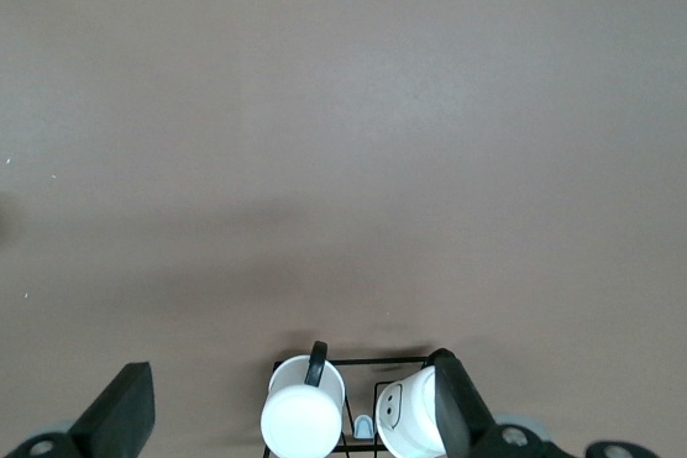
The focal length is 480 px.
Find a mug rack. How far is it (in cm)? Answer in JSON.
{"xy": [357, 448], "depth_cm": 59.2}
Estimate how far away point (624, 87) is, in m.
0.601
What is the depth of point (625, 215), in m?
0.621
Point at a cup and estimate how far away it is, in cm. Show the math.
Position in the image: (303, 409)
Edges: (266, 400), (342, 406)
Size in the image = √((342 - 266)² + (406 - 400)²) = 76 px
Actual size ≈ 8.3 cm
Depth = focal length × actual size / size in the image = 480 × 8.3 / 76 = 52.4 cm
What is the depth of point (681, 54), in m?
0.594
